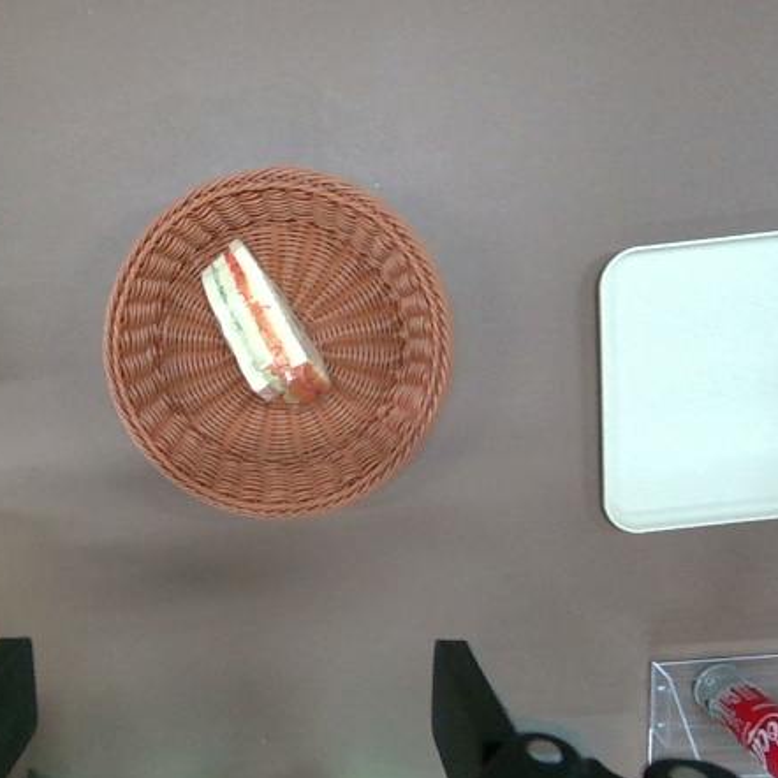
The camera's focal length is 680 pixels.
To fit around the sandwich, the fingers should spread 5 cm.
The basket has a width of 29 cm.
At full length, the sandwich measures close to 14 cm.
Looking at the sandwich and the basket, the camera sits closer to the sandwich.
